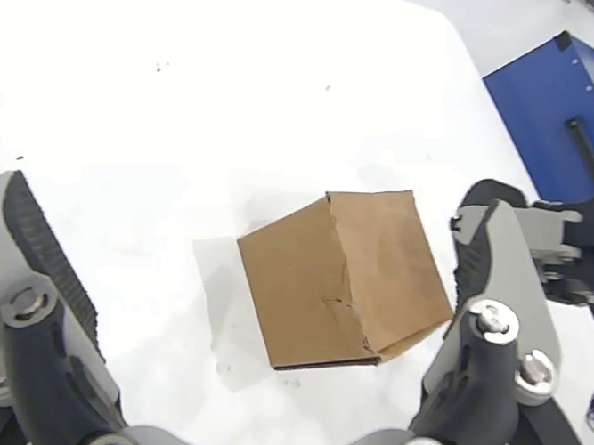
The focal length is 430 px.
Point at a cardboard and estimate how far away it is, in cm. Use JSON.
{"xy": [345, 285], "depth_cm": 21.1}
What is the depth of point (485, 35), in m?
3.271
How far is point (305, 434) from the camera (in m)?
0.250
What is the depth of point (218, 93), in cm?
31.1
